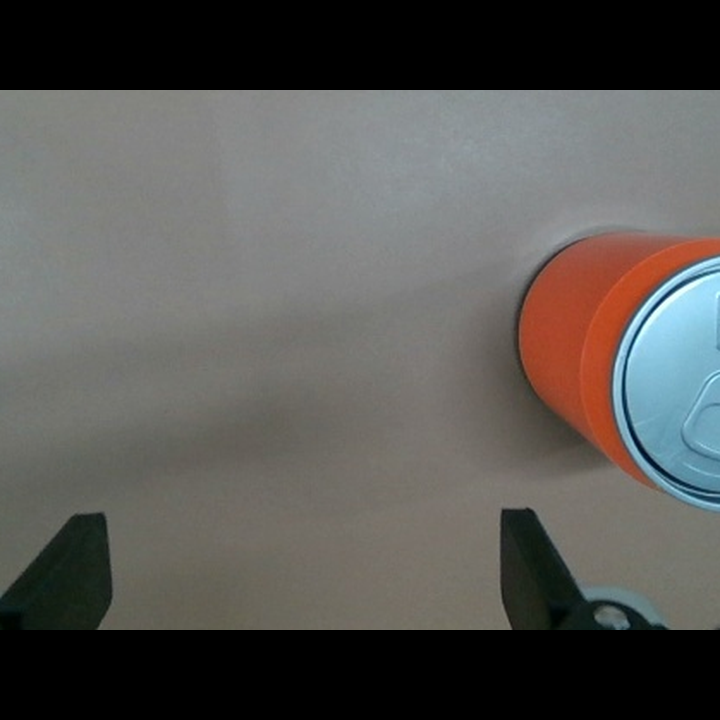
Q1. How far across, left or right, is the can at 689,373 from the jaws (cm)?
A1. 22.5 centimeters right to line up with the can at 689,373.

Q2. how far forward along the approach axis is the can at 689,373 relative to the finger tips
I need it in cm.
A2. Approximately 24.5 centimeters.

